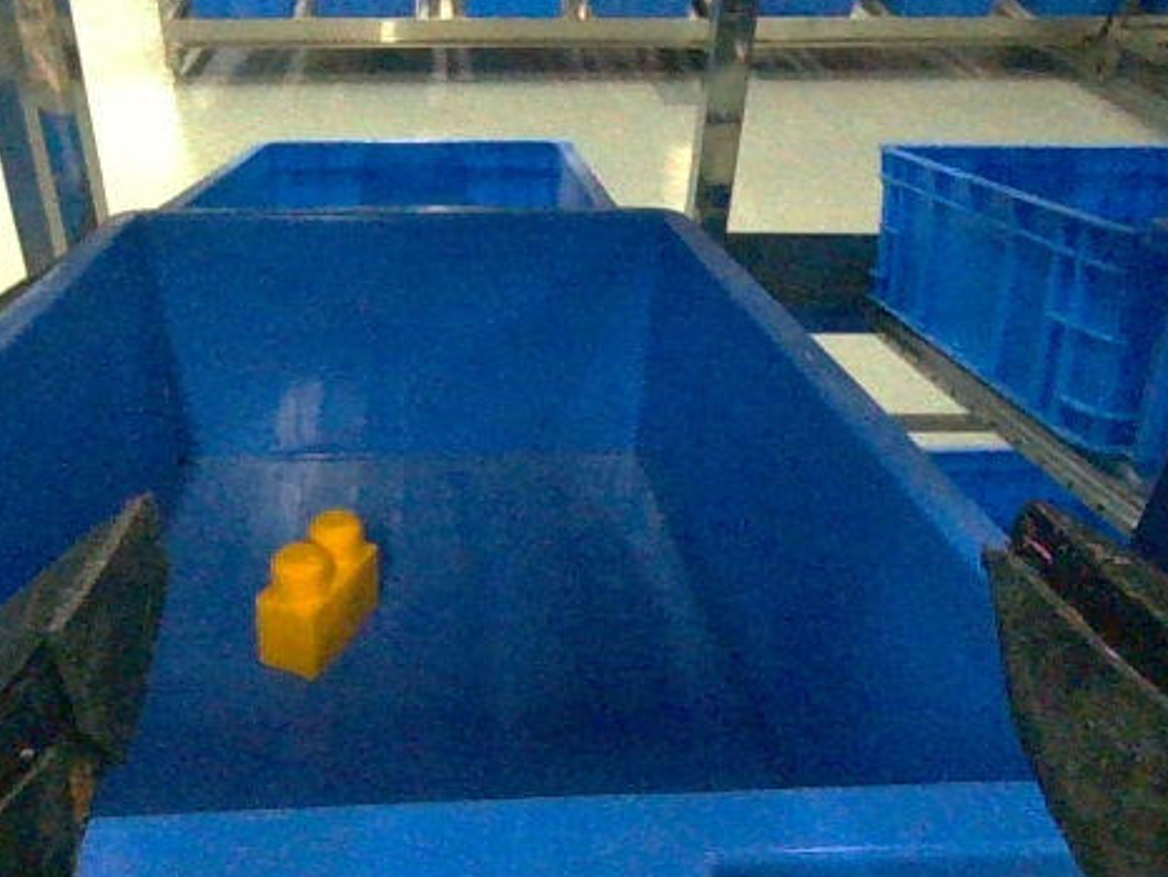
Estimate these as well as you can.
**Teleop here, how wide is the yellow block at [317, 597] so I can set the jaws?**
7.6 cm

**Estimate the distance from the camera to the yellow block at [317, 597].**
47.1 cm

